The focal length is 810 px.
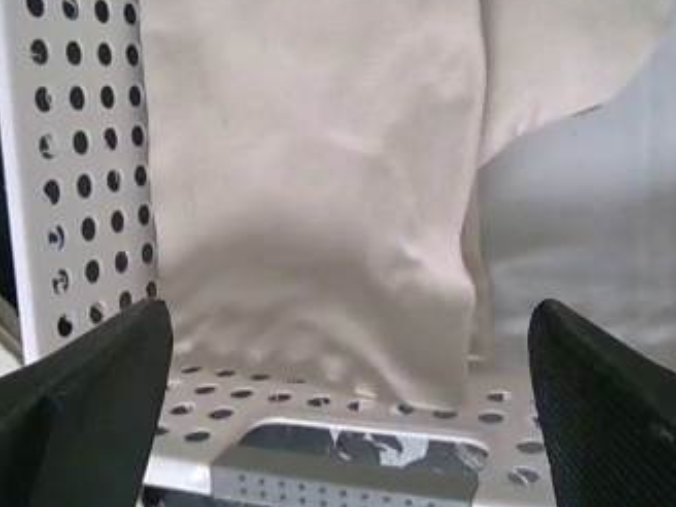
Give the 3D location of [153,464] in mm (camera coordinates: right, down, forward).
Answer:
(-56, 64, 252)

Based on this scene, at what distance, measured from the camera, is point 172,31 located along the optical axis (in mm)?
292

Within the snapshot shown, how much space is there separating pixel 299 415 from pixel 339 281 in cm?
4.7

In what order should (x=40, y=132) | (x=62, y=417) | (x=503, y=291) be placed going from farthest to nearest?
1. (x=503, y=291)
2. (x=40, y=132)
3. (x=62, y=417)

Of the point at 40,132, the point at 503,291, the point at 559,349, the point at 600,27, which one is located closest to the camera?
the point at 559,349

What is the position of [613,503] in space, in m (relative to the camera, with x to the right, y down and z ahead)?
(0.034, 0.031, 0.101)

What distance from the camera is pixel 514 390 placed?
27.5cm

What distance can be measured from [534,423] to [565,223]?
0.068 metres

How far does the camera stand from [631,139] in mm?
258

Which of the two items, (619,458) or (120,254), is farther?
(120,254)

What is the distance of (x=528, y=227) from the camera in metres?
0.277

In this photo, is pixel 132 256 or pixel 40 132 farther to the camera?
pixel 132 256

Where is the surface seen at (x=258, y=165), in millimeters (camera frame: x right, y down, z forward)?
(-29, -32, 295)

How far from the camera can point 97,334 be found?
0.399ft

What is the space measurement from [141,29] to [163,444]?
0.477 ft

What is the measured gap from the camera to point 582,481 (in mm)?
115

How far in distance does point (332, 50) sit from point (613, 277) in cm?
12.2

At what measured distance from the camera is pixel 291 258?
0.295m

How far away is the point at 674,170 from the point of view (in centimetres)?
25.5

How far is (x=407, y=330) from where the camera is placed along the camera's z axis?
0.266 m

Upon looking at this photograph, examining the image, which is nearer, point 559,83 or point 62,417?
point 62,417

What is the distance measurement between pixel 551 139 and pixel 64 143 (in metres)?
0.161

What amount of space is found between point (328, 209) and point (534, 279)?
76 mm
